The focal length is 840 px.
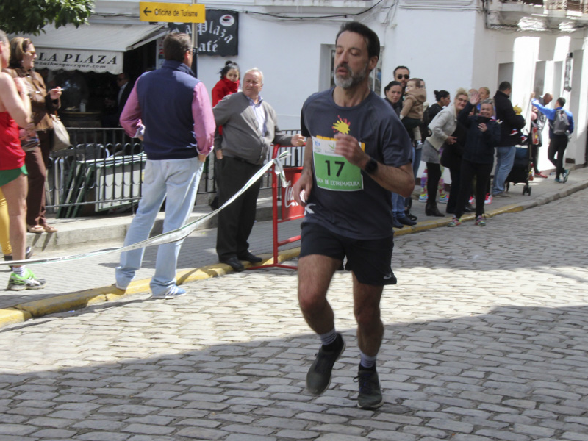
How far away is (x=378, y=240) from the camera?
420cm

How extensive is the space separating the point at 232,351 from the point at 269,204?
647cm

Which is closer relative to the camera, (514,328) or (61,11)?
(514,328)

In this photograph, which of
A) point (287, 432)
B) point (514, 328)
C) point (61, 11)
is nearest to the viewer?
point (287, 432)

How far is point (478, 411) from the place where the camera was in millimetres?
4306

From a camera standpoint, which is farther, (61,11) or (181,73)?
(61,11)

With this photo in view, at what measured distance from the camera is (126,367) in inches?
198

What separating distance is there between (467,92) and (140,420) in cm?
1008

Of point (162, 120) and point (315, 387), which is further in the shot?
point (162, 120)

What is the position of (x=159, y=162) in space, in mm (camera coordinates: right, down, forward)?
(-1081, -469, 6793)

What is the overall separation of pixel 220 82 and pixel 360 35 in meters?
7.71

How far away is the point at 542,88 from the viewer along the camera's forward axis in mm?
22886

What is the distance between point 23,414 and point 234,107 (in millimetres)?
4517

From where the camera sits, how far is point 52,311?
20.9ft

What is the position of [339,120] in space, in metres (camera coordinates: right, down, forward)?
(0.23, -0.50, 4.20)

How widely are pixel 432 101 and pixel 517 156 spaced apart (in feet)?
9.42

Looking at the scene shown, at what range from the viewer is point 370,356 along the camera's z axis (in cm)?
435

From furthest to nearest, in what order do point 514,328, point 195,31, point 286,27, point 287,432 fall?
point 286,27 > point 195,31 > point 514,328 > point 287,432

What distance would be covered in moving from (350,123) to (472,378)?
5.67ft

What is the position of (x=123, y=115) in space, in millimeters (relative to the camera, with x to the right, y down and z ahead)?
(-1390, -859, 6904)

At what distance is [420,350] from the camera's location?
17.8 ft

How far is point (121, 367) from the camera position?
16.5ft

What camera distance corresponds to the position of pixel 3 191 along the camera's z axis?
653cm
